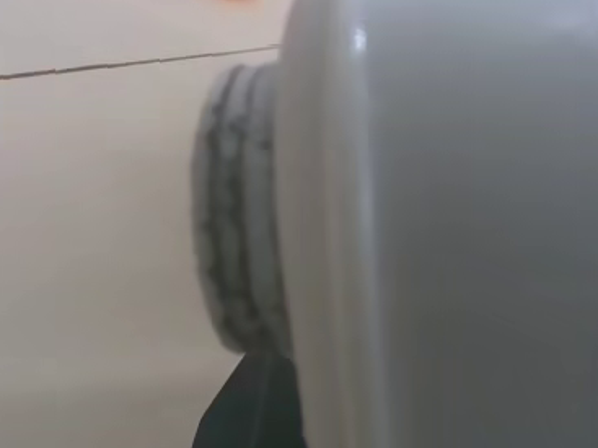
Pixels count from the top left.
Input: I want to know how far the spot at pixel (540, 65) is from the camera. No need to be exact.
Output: roughly 0.06 meters
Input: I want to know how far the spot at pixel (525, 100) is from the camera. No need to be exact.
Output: roughly 0.05 meters
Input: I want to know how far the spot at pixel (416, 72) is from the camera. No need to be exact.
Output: roughly 0.06 meters
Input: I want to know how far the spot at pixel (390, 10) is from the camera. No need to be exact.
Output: roughly 0.06 meters
